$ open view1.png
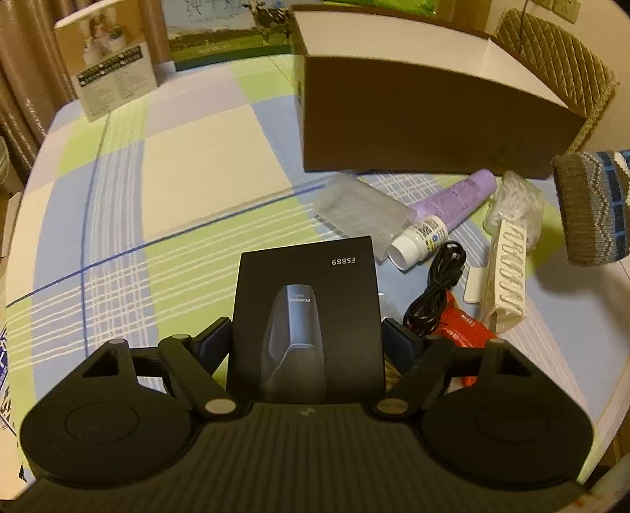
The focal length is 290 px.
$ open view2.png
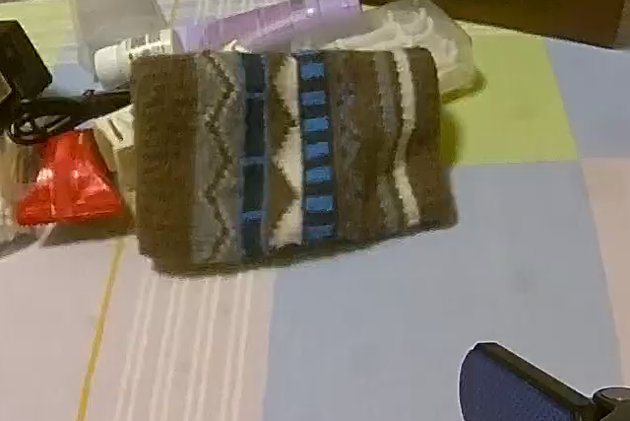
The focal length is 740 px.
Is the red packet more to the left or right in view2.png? left
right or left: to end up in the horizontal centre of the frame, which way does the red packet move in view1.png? left
